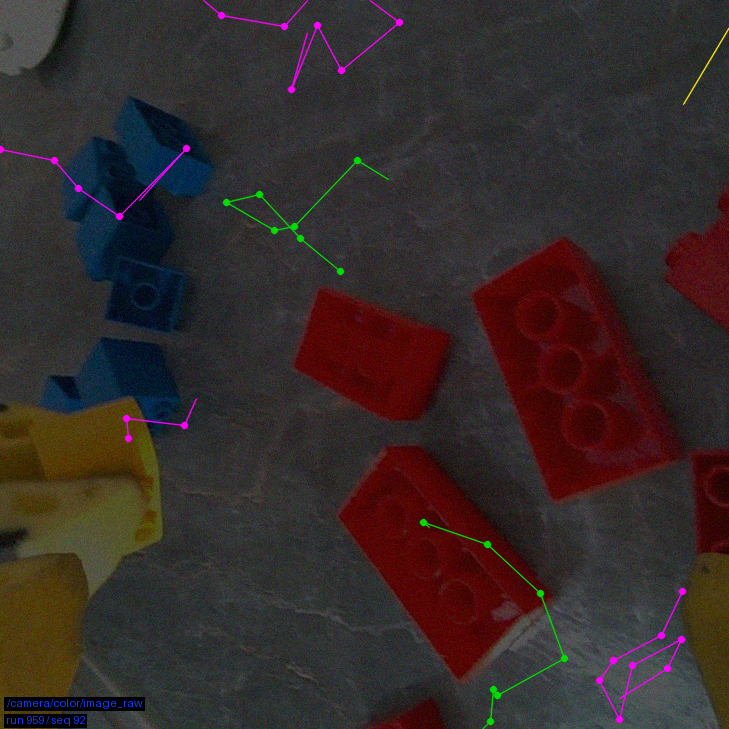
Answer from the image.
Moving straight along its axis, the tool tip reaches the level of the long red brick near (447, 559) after 6 centimeters.
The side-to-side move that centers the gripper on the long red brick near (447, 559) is 2 centimeters right.
